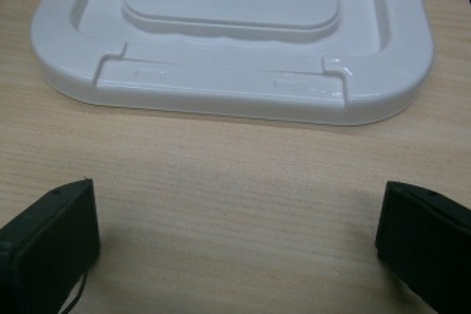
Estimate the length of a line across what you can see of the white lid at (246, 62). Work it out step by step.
True size ≈ 15.4 cm
Endpoints: (39, 62), (431, 62)
Size in the image = 431 - 39 = 392 px
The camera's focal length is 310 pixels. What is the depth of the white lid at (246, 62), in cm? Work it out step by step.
Depth = focal length × true size / size in the image = 310 × 15.4 / 392 = 12.2 cm
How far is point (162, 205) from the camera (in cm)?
10.9
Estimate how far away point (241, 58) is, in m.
0.132
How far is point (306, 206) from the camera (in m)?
0.108
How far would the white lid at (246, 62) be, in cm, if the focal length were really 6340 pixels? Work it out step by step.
Depth = focal length × true size / size in the image = 6340 × 15.4 / 392 = 249.1 cm
